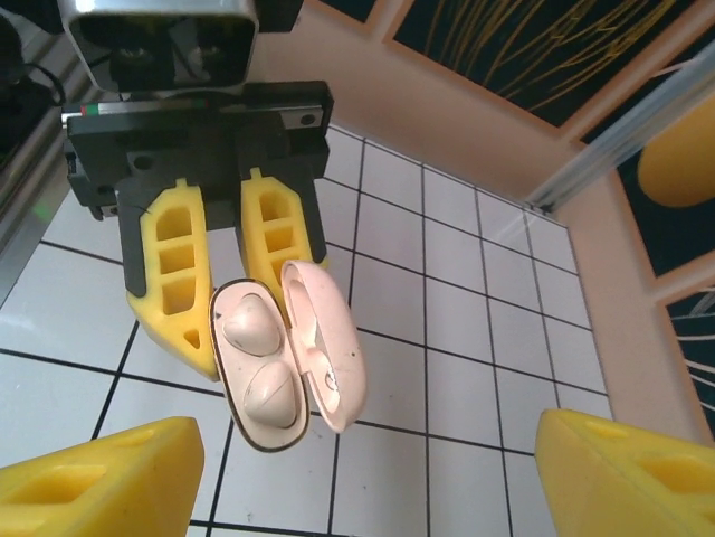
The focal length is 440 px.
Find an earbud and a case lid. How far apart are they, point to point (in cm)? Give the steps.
Earbud: pixel (251, 330), depth ≈ 12.8 cm
Case lid: pixel (324, 335), depth ≈ 12.4 cm
Difference in the image plane ≈ 2.1 cm
Depth difference = 12.8 - 12.4 = 0.4 cm
Distance = √(difference in the image plane² + depth difference²) = √(2.1² + 0.4²) = 2.1 cm
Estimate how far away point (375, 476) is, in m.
0.416
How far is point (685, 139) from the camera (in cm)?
62.0
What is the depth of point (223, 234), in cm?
46.6
